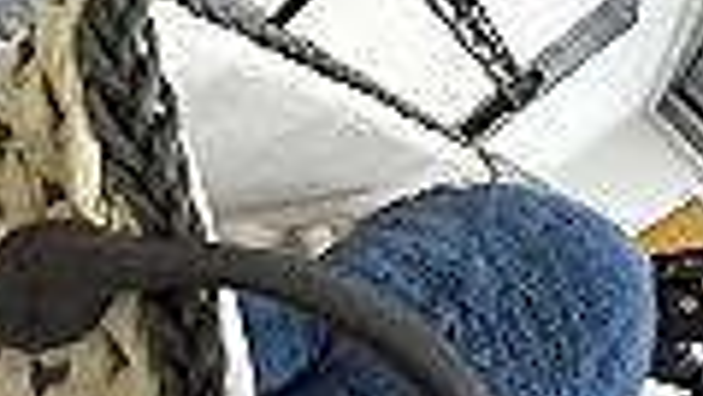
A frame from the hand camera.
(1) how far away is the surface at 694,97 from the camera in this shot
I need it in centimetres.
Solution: 387.4 centimetres.
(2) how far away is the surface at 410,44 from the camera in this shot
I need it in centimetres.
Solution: 123.3 centimetres.
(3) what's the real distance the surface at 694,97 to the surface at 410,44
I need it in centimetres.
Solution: 357.2 centimetres.
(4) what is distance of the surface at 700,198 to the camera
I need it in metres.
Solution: 3.703 metres.
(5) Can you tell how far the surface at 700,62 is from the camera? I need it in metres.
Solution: 3.473 metres.
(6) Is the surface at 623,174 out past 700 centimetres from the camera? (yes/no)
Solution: No.
